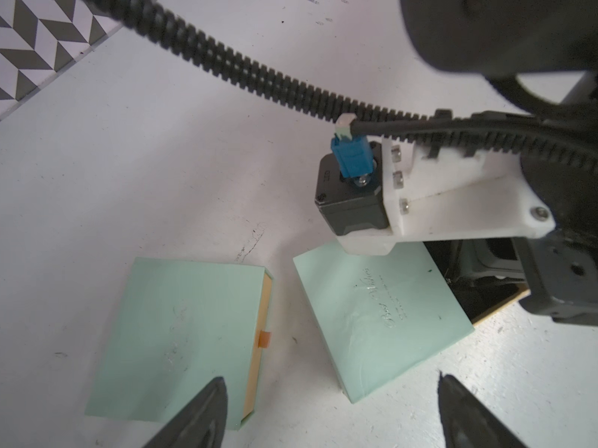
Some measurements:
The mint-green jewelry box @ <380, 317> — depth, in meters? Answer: 0.158m
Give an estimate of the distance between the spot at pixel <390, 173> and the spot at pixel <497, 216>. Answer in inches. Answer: 1.7in
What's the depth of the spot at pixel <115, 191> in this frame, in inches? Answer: 9.5in
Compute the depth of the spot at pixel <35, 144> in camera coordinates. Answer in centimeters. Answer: 26.8cm
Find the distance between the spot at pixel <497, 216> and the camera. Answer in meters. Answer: 0.092m
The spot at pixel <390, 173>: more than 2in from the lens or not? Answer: yes
